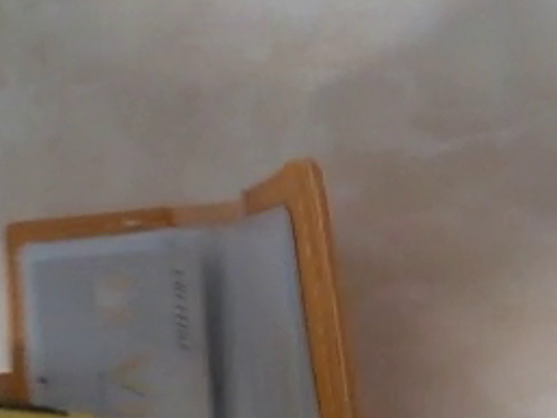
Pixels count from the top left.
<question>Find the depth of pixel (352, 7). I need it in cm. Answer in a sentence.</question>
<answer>It's 18.6 cm away.</answer>
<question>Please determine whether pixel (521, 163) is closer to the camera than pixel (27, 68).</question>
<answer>Yes</answer>
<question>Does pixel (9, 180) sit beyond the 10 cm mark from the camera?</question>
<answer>Yes</answer>
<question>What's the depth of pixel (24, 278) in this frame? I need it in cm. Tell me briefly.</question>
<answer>Somewhere near 23.7 cm.</answer>
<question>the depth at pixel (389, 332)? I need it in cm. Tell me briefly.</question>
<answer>17.8 cm or so.</answer>
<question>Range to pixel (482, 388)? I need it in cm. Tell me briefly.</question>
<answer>Around 16.6 cm.</answer>
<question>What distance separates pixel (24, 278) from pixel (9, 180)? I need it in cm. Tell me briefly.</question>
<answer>Roughly 2.8 cm.</answer>
